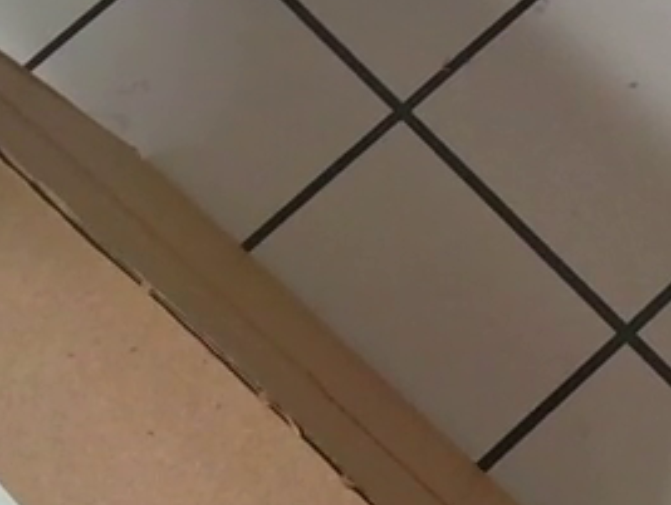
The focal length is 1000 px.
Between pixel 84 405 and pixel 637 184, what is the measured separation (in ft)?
0.665

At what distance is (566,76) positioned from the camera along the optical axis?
0.314 metres

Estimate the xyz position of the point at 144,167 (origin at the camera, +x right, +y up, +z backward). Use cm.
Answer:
(-5.7, 2.5, -32.1)

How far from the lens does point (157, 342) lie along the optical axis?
5.48 inches

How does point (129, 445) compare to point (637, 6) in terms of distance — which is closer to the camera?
point (129, 445)

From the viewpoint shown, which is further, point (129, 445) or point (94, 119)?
point (94, 119)

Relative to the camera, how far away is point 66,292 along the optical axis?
0.485 feet

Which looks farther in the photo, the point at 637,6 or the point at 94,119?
the point at 94,119

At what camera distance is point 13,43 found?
0.358m

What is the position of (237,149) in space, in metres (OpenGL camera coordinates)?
(-0.030, 0.031, -0.328)

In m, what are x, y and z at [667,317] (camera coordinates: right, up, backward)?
(0.096, -0.018, -0.281)

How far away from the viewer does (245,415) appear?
132mm

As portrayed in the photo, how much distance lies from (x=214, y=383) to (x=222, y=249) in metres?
0.166

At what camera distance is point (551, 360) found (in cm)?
28.3

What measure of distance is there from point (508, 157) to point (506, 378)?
0.070 metres

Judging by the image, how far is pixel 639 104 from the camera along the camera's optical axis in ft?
1.002

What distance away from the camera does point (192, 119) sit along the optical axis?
1.099 feet

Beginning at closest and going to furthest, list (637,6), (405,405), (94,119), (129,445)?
(129,445) < (405,405) < (637,6) < (94,119)

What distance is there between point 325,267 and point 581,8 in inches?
4.56

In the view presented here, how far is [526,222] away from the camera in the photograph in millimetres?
300

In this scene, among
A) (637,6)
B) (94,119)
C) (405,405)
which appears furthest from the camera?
(94,119)

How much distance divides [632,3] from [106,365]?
0.771 feet

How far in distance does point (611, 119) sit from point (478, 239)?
0.184 feet
